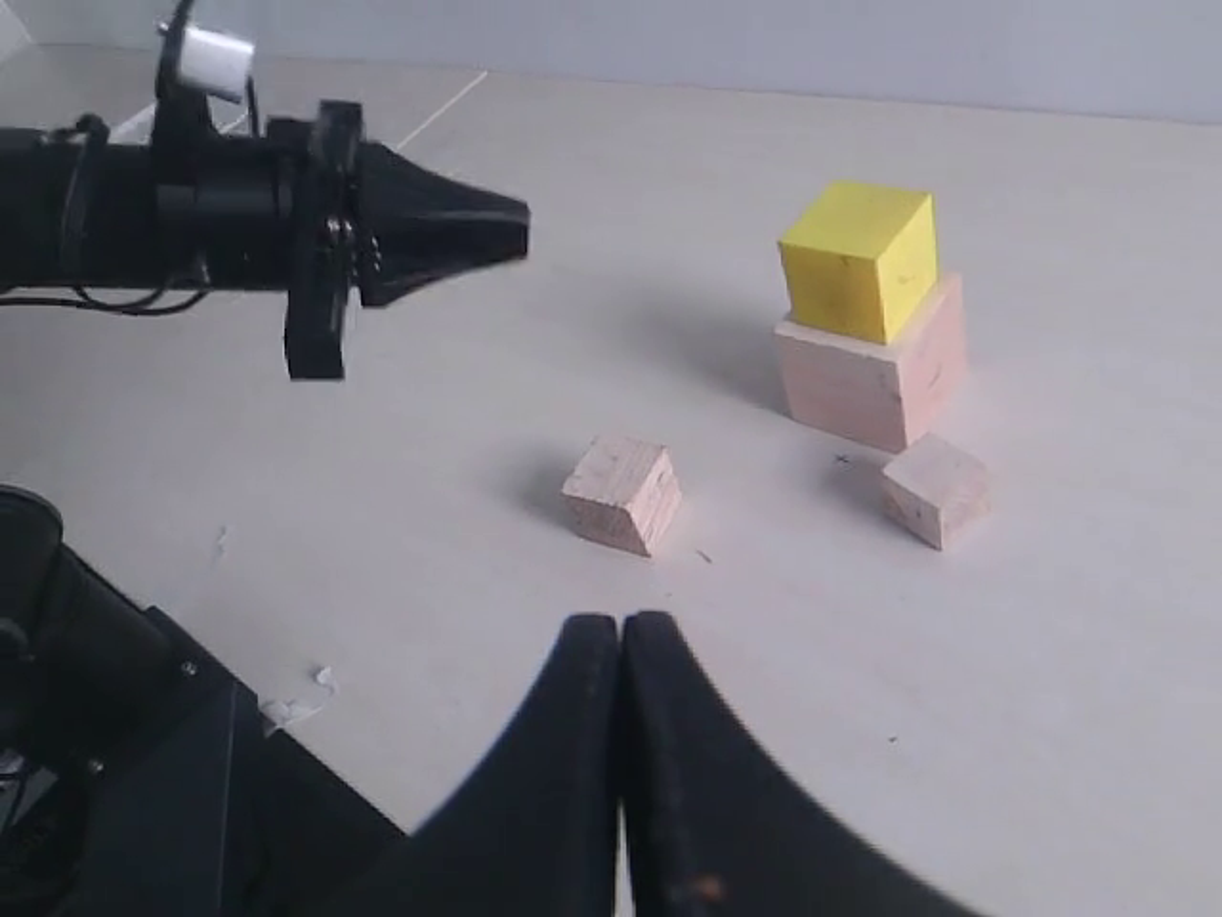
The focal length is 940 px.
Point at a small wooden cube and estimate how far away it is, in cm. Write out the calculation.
Location: (621, 491)
Opposite edges: (571, 475), (676, 510)
Size in the image = sqrt((676 - 571)**2 + (510 - 475)**2) = 111 px
Physical size ~ 7.0 cm
Depth = focal length * physical size / size in the image = 940 * 7.0 / 111 = 59.3 cm
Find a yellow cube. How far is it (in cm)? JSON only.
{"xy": [860, 256], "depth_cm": 49.0}
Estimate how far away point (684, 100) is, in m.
0.956
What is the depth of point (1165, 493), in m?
0.500
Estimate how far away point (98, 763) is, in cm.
56.0
